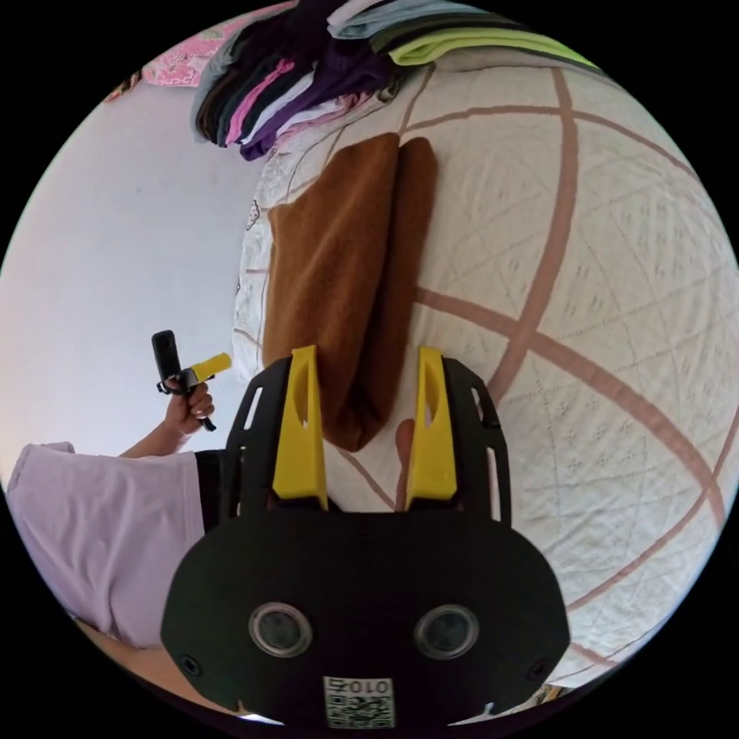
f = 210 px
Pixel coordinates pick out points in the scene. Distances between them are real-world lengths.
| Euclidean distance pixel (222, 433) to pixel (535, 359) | 48.7 inches |
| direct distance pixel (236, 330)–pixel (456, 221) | 35.4 inches |
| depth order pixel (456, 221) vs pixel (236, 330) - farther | Pixel (236, 330) |
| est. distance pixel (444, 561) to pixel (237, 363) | 40.0 inches |
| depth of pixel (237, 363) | 33.6 inches |
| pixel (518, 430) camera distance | 5.4 inches |
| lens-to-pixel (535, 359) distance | 4.9 inches |
